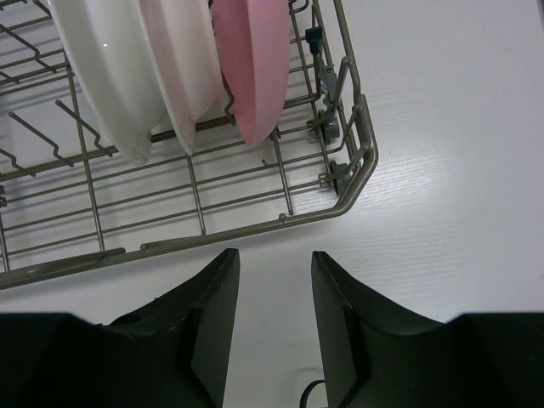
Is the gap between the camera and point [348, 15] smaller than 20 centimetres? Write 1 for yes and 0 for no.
0
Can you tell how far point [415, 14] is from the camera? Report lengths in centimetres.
About 34.8 centimetres.
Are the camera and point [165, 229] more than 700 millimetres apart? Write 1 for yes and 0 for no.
0
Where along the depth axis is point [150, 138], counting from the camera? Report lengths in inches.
About 10.0 inches.
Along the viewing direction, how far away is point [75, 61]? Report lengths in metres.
About 0.175 metres.
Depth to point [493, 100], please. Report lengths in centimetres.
About 33.7 centimetres.
